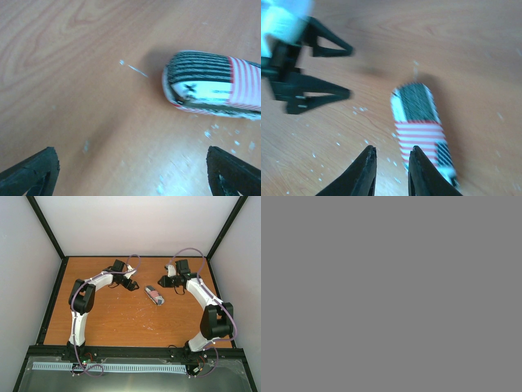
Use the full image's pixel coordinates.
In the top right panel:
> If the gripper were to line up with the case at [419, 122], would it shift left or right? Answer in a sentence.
Aligning the TCP with the case at [419, 122] requires a shift to the right.
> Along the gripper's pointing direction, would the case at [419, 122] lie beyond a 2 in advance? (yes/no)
yes
